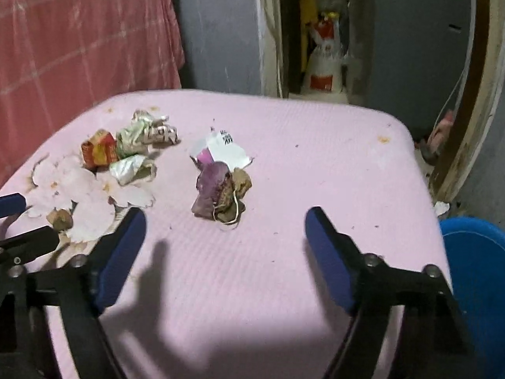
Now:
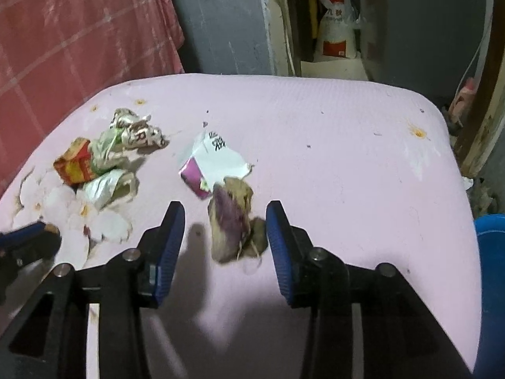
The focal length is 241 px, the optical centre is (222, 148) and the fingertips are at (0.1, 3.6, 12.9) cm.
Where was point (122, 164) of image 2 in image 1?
[144, 152]
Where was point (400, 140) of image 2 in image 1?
[369, 144]
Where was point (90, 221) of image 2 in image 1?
[114, 194]
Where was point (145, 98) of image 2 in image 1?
[158, 105]
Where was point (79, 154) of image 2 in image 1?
[104, 140]
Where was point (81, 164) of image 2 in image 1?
[106, 148]
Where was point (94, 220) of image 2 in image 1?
[118, 193]
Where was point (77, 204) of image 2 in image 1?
[98, 182]
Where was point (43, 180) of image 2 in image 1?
[60, 163]
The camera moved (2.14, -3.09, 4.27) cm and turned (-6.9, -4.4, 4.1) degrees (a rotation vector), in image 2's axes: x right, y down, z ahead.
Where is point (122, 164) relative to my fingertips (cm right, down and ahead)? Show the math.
In image 1: (144, 152)
Lens distortion: small
Without the rotation = (144, 152) rotated by (6.9, 4.4, -4.1) degrees = (163, 128)
Shift in x = 163 - 122 = 41 px
Pixels from centre = 163 - 222 = -59 px
Depth = (focal length × move right - pixels from centre × move ahead) / shift = (241 × 2.14 - (-59) × 4.27) / 41 = (515.74 - (-251.93)) / 41 = 767.67 / 41 = 18.7 cm
Right of the camera ≈ -8.2 cm
Down from the camera ≈ 1.3 cm
Offset = (right, down, depth) - fingertips = (-8.2, 1.3, 18.7) - (0.1, 3.6, 12.9) = (-8.3, -2.3, 5.8) cm
Between the fingers? no
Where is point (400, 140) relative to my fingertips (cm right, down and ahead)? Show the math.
In image 1: (369, 144)
Lens distortion: significant, but it mostly cancels in the depth
Without the rotation = (369, 144) rotated by (6.9, 4.4, -4.1) degrees = (396, 102)
Shift in y = 102 - 140 = -38 px
Pixels from centre = 102 - 148 = -46 px
Depth = (focal length × move down - pixels from centre × move ahead) / shift = (241 × (-3.09) - (-46) × 4.27) / (-38) = (-744.69 - (-196.42)) / (-38) = -548.27 / (-38) = 14.4 cm
Right of the camera ≈ 13.4 cm
Down from the camera ≈ -0.6 cm
Offset = (right, down, depth) - fingertips = (13.4, -0.6, 14.4) - (0.1, 3.6, 12.9) = (13.3, -4.2, 1.5) cm
Between the fingers? no
